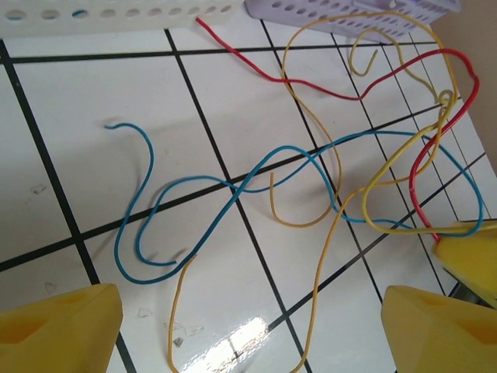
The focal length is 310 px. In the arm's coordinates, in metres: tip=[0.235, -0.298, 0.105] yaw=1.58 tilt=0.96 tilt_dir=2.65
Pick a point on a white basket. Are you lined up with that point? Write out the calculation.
White basket: at (23, 17)
Where the gripper would land if it went straight down: (153, 297)
Offset right in the picture ≈ -0.085 m
Offset up in the picture ≈ 0.129 m
Picture right, in the arm's axes = (cos(yaw), sin(yaw)) = (cos(1.58), sin(1.58)) = (-0.009, 1.000)
Picture up, in the arm's axes = (-sin(yaw), cos(yaw)) = (-1.000, -0.009)
Move = offset right × picture right + offset up × picture up = -0.085 × (-0.009, 1.000) + 0.129 × (-1.000, -0.009) = (-0.128, -0.086) m
Target = tip + move = (0.235, -0.298) + (-0.128, -0.086) = (0.107, -0.384) m
Length of the move = √((-0.128)² + (-0.086)²) = 0.154 m
Lined up (within 0.02 m)? 0.154 ≥ 0.02, so no
